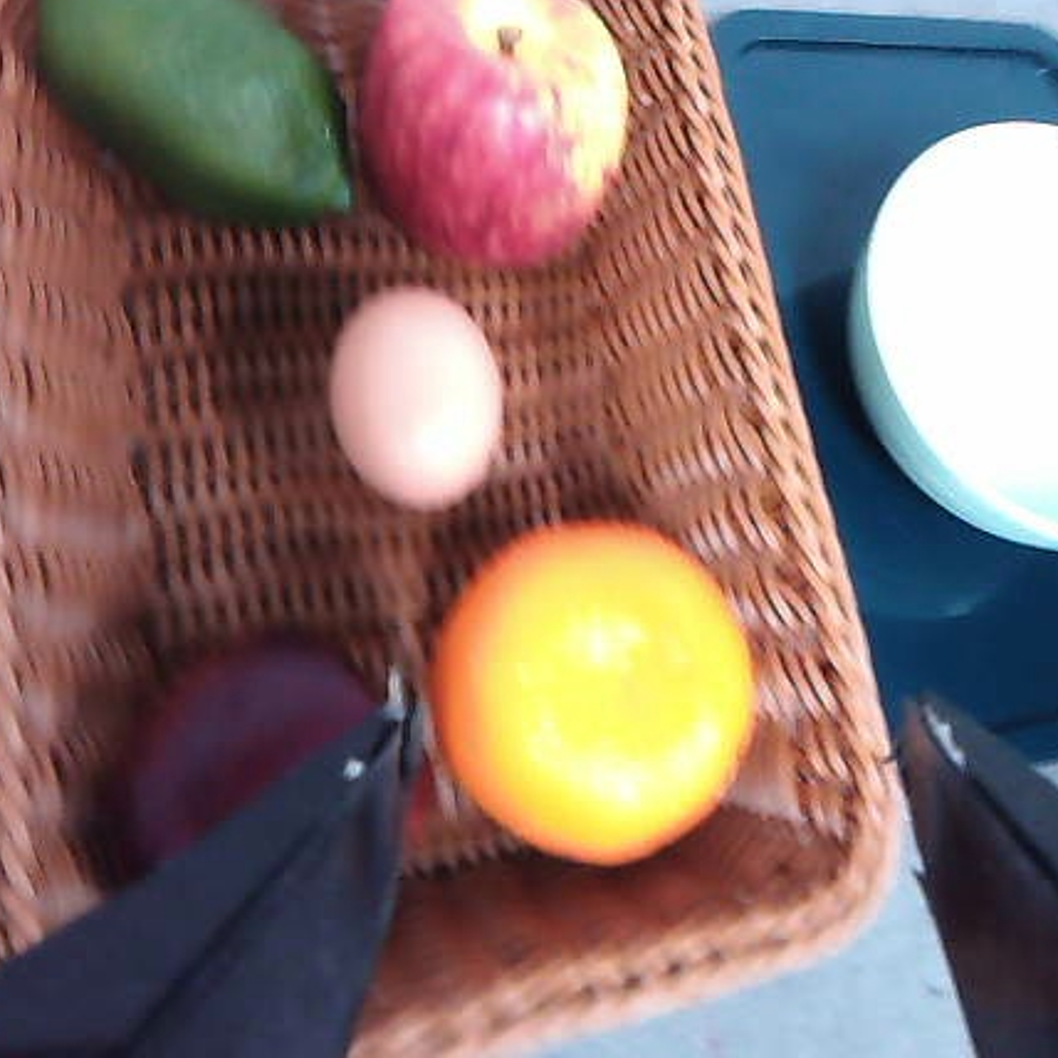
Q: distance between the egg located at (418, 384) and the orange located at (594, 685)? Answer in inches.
About 3.5 inches.
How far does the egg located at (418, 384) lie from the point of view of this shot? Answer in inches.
About 11.0 inches.
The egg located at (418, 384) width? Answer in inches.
About 1.7 inches.
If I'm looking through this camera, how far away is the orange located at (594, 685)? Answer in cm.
About 25.1 centimeters.
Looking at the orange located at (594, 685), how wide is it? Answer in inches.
About 3.0 inches.
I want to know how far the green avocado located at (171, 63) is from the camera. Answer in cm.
About 27.0 centimeters.
